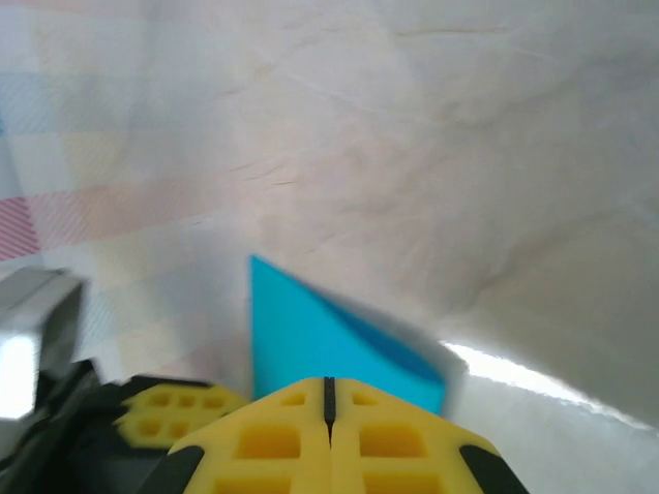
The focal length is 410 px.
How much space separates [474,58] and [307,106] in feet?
0.171

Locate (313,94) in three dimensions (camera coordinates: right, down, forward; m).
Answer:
(-0.005, -0.044, 0.117)

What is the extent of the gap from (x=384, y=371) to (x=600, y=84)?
92mm

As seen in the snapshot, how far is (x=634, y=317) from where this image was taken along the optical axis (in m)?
0.075

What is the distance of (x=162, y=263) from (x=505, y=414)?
0.656ft

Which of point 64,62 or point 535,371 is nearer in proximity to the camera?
point 535,371

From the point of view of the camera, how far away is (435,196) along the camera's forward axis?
98mm

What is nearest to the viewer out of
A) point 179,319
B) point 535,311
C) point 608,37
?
point 608,37

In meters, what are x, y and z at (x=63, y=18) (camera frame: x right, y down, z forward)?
(-0.168, -0.145, 0.253)

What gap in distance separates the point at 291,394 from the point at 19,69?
459 millimetres

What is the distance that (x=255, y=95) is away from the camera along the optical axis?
137mm

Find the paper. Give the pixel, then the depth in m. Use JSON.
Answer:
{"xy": [308, 340], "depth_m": 0.150}

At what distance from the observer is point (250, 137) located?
14.4 cm

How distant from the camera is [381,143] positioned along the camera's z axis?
0.105 meters

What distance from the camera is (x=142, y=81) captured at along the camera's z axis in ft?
0.642

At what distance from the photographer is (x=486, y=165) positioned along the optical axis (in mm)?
87

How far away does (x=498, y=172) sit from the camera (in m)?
0.086
